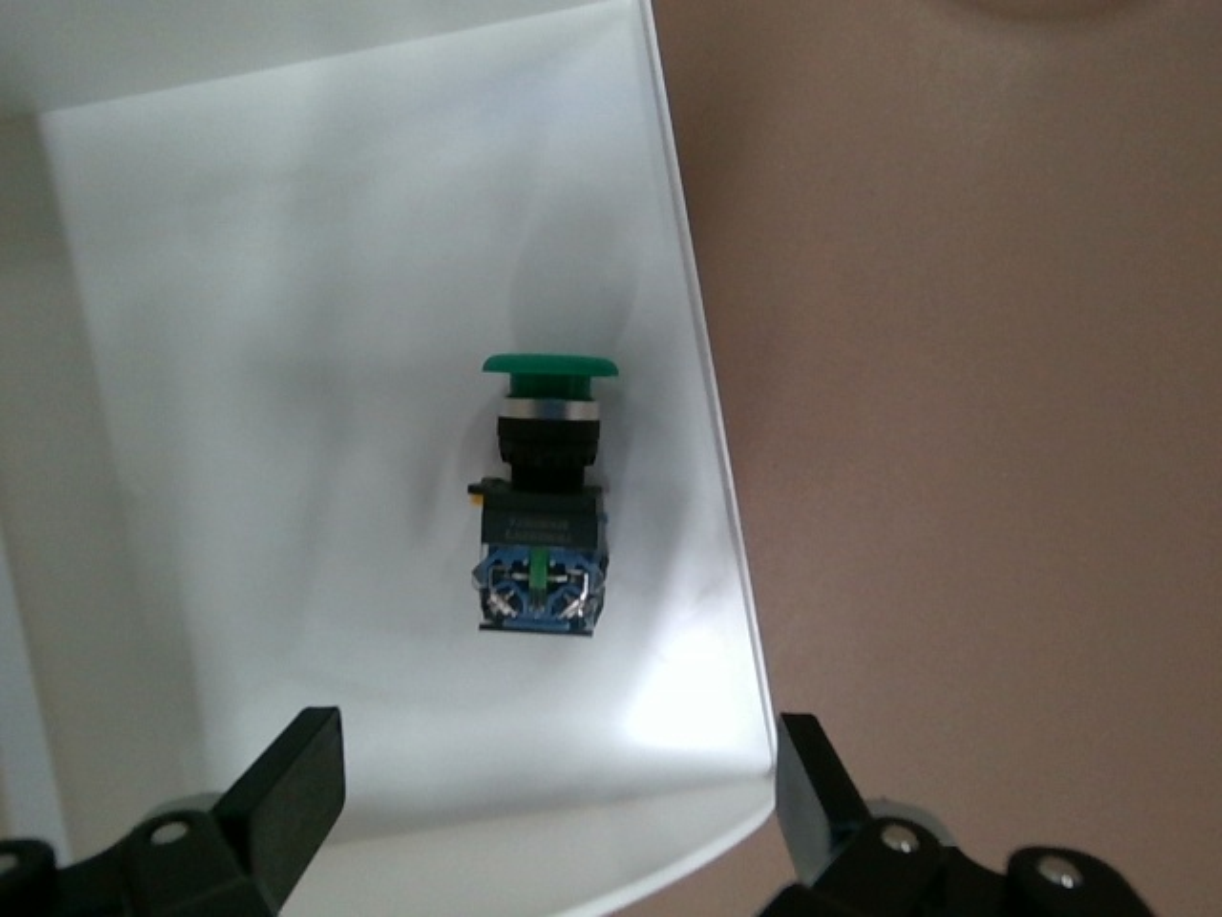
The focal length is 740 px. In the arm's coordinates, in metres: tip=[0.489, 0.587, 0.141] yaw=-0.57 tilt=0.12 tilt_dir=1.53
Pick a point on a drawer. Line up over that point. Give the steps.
Drawer: at (287, 287)
Going straight down, the gripper lands at: (597, 638)
Offset right in the image ≈ -0.099 m
Offset up in the image ≈ 0.118 m
Image right, in the arm's axes = (cos(yaw), sin(yaw)) = (cos(-0.57), sin(-0.57)) = (0.842, -0.540)
Image up, in the arm's axes = (-sin(yaw), cos(yaw)) = (0.540, 0.842)
Move = offset right × image right + offset up × image up = -0.099 × (0.842, -0.540) + 0.118 × (0.540, 0.842) = (-0.020, 0.153) m
Goal = tip + move = (0.489, 0.587) + (-0.020, 0.153) = (0.469, 0.740) m
Distance to move = √((-0.020)² + 0.153²) = 0.154 m
Lined up already (within 0.02 m)? 0.154 ≥ 0.02, so no
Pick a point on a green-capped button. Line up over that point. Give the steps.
Green-capped button: at (543, 507)
Going straight down, the gripper lands at: (597, 638)
Offset right in the image ≈ -0.012 m
Offset up in the image ≈ 0.046 m
Image right, in the arm's axes = (cos(yaw), sin(yaw)) = (cos(-0.57), sin(-0.57)) = (0.842, -0.540)
Image up, in the arm's axes = (-sin(yaw), cos(yaw)) = (0.540, 0.842)
Move = offset right × image right + offset up × image up = -0.012 × (0.842, -0.540) + 0.046 × (0.540, 0.842) = (0.015, 0.045) m
Goal = tip + move = (0.489, 0.587) + (0.015, 0.045) = (0.504, 0.632) m
Distance to move = √(0.015² + 0.045²) = 0.047 m
Lined up already (within 0.02 m)? 0.047 ≥ 0.02, so no
